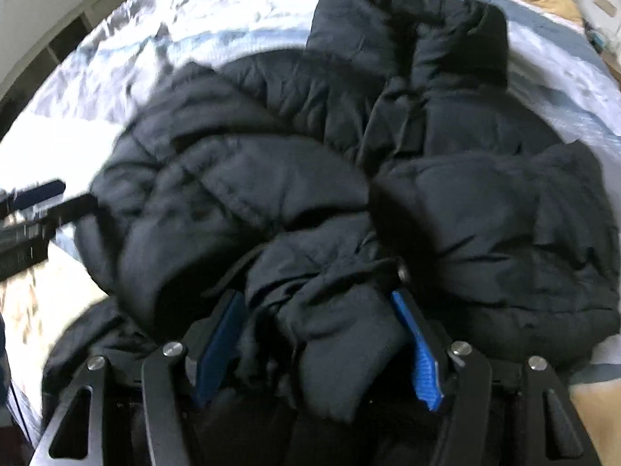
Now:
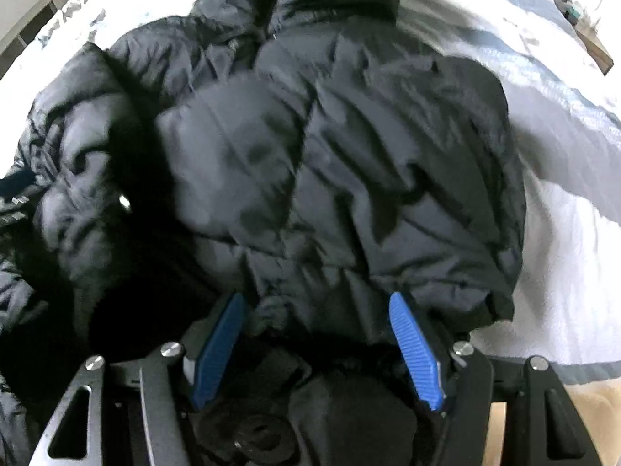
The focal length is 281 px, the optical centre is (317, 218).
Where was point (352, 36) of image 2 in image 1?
[504, 114]
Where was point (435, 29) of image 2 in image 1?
[526, 90]
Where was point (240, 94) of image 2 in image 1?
[487, 183]
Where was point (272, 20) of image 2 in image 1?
[413, 75]
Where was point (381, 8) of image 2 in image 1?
[499, 75]
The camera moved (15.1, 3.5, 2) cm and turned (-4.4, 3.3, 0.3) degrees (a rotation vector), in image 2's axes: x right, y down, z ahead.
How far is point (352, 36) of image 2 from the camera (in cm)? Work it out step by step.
In image 1: (504, 114)
Lens distortion: too large to triangulate
Depth by eye: about 21.8 cm
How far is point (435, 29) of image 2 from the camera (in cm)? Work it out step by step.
In image 1: (526, 90)
Lens distortion: too large to triangulate
Depth by eye: about 30.5 cm
